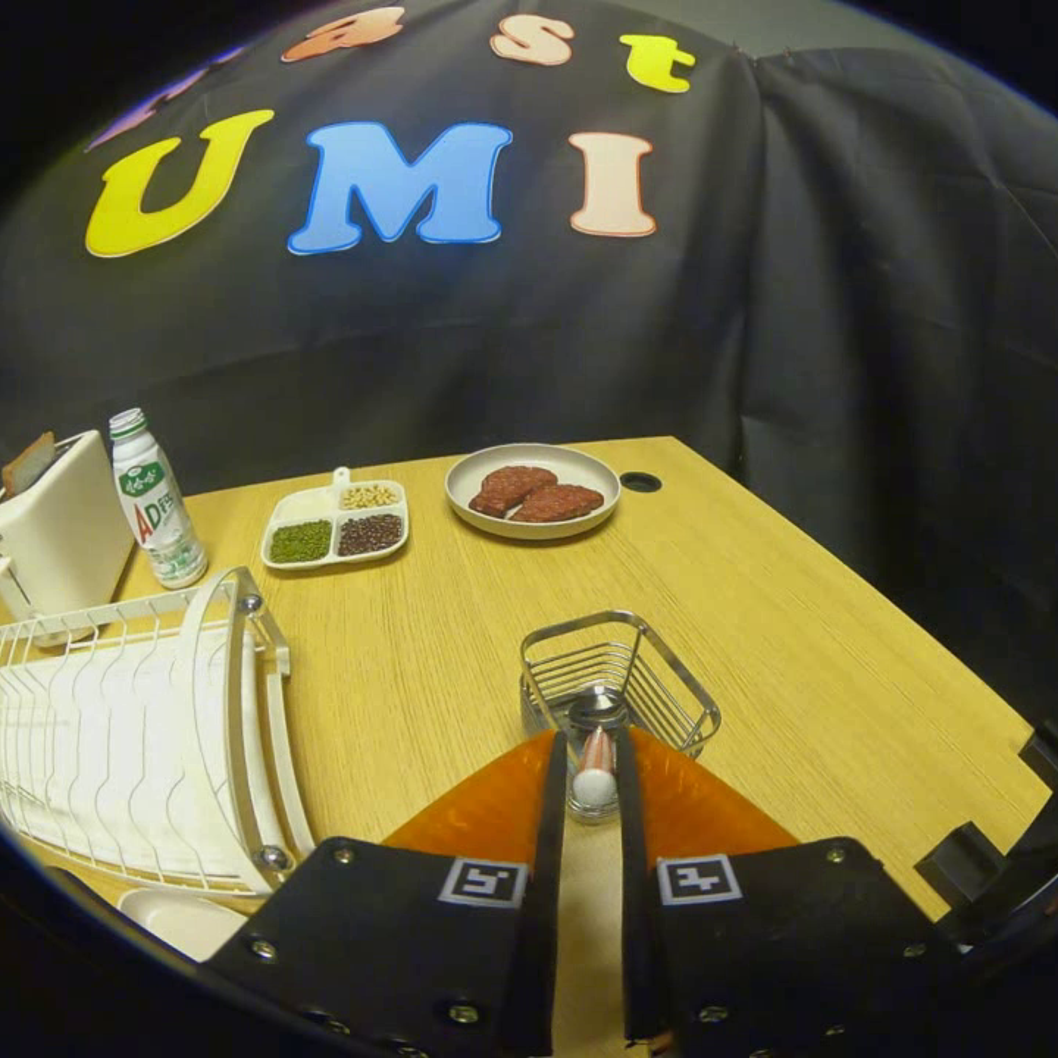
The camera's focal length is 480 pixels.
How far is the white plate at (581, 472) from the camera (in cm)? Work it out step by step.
True size ~ 19.4 cm
Opposite edges: (447, 491), (620, 491)
Size in the image = 620 - 447 = 173 px
Distance = focal length * true size / size in the image = 480 * 19.4 / 173 = 53.8 cm
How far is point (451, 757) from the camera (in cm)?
25.3
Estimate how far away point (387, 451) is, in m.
0.73
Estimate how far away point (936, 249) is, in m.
0.50
